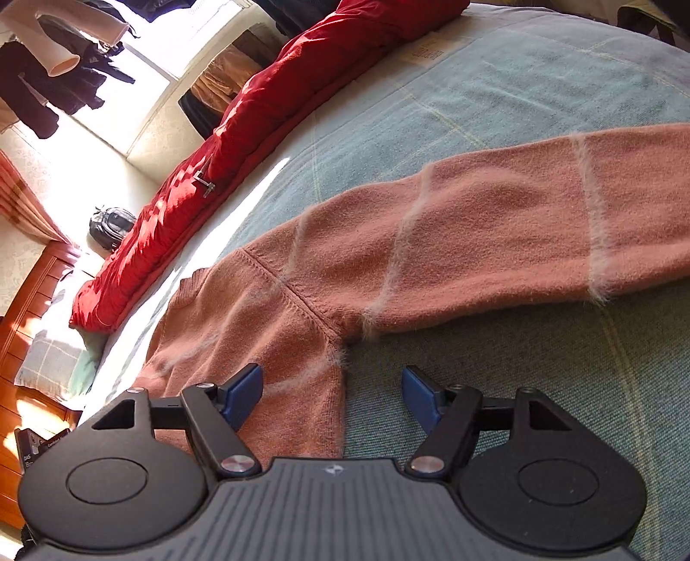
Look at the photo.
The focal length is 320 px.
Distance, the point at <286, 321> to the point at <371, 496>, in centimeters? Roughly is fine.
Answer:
17 centimeters
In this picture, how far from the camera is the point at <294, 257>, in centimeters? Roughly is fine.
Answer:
25 centimeters
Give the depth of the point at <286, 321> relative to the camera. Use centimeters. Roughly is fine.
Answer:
21 centimeters
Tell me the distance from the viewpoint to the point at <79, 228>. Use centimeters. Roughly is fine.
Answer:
154 centimeters
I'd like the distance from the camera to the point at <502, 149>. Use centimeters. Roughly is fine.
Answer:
18 centimeters
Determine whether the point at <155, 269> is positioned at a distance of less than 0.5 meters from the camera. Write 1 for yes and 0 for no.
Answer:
0
